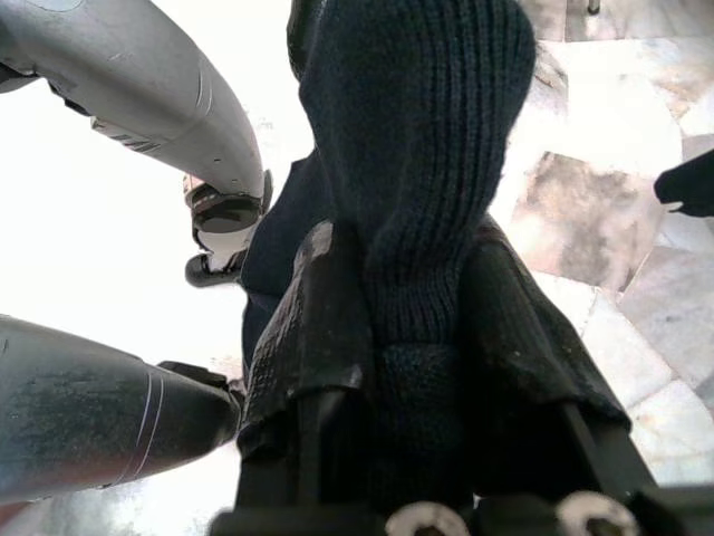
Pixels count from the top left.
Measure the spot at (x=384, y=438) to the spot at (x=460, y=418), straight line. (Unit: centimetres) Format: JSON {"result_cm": 1.1}
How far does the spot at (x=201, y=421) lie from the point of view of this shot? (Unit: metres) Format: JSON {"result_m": 0.373}
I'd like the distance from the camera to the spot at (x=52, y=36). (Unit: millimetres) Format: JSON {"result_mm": 227}
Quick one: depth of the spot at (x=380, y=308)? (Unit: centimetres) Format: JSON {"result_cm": 6.5}
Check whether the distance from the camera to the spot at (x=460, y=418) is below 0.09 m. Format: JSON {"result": true}
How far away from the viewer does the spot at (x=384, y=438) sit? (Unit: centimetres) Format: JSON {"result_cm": 6.1}
